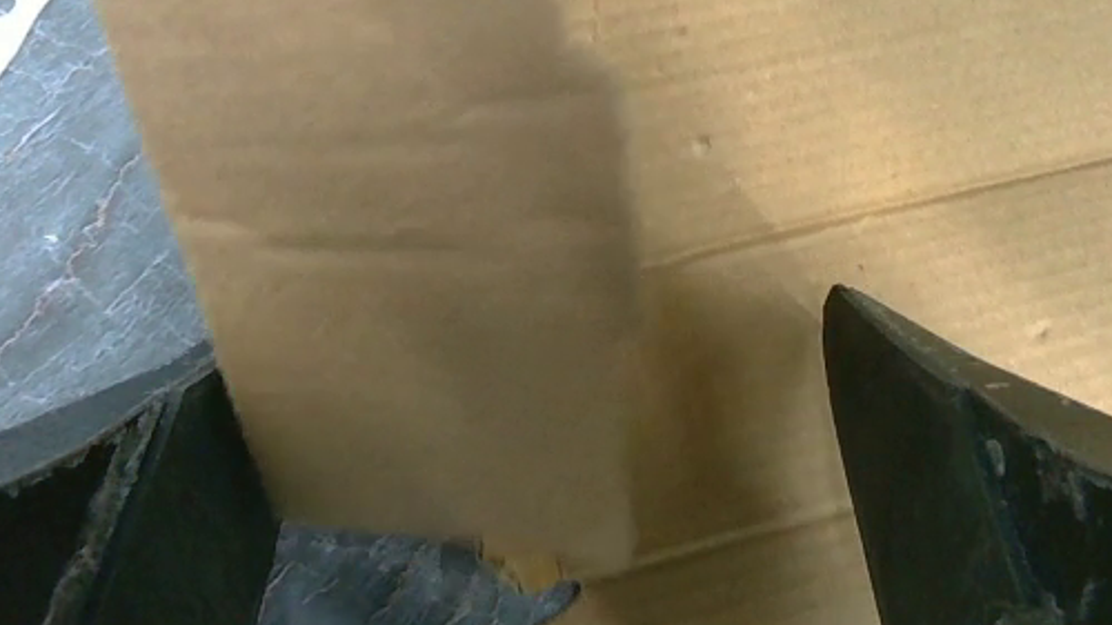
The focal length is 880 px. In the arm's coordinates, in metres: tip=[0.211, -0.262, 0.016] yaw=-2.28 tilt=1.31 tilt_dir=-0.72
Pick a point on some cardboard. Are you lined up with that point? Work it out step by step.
Cardboard: pixel (399, 325)
Where the gripper would land, going straight down: (568, 326)
Offset right in the picture ~ -0.019 m
Offset up in the picture ~ -0.019 m
Picture right, in the arm's axes = (cos(yaw), sin(yaw)) = (cos(-2.28), sin(-2.28)) = (-0.651, -0.759)
Picture up, in the arm's axes = (-sin(yaw), cos(yaw)) = (0.759, -0.651)
Move = offset right * picture right + offset up * picture up = -0.019 * (-0.651, -0.759) + (-0.019) * (0.759, -0.651) = (-0.002, 0.027) m
New position = tip + move = (0.211, -0.262) + (-0.002, 0.027) = (0.209, -0.235) m
Length of the move = sqrt((-0.002)**2 + 0.027**2) = 0.027 m
Lined up (within 0.02 m)? 0.027 >= 0.02, so no
